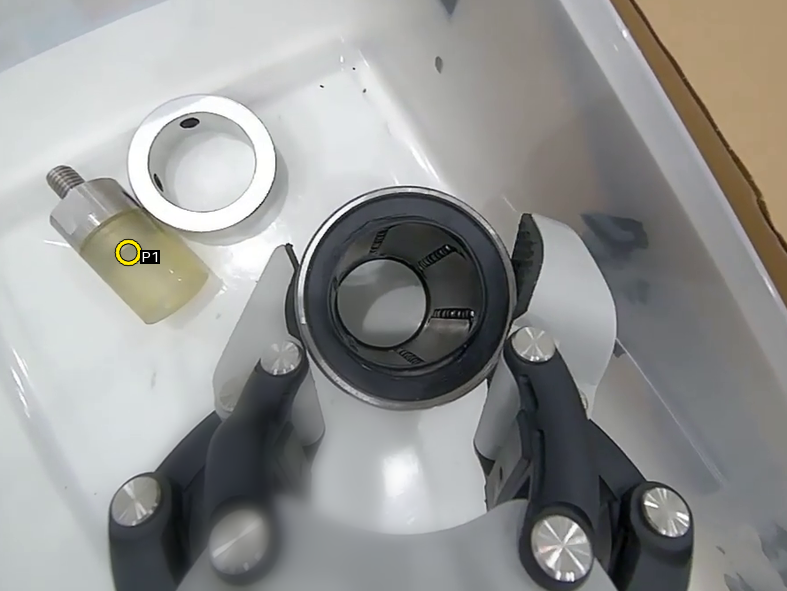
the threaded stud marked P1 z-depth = 137 millimetres
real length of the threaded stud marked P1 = 67 millimetres
